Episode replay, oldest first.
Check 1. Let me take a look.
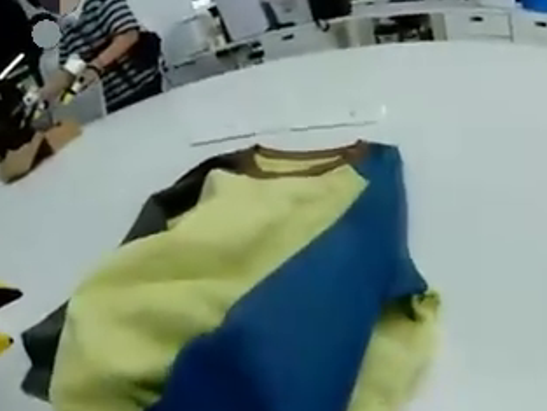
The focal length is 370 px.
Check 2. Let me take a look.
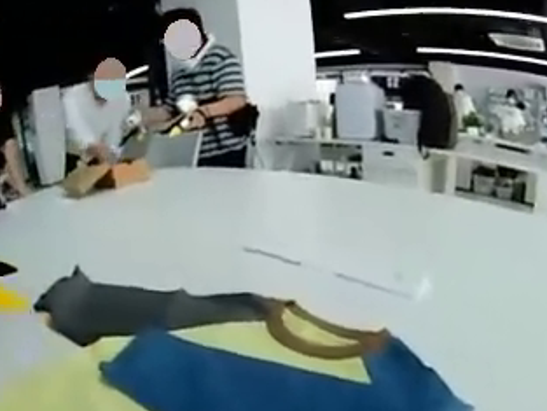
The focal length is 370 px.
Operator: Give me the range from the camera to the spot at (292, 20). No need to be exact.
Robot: 3054 millimetres
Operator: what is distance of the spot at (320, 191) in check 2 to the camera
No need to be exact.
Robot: 984 millimetres
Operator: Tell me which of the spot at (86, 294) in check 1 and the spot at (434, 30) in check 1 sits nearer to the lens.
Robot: The spot at (86, 294) in check 1
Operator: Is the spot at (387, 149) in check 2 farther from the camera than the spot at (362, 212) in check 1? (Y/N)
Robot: Y
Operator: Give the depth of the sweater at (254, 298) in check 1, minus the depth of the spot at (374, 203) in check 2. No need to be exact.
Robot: -648 millimetres
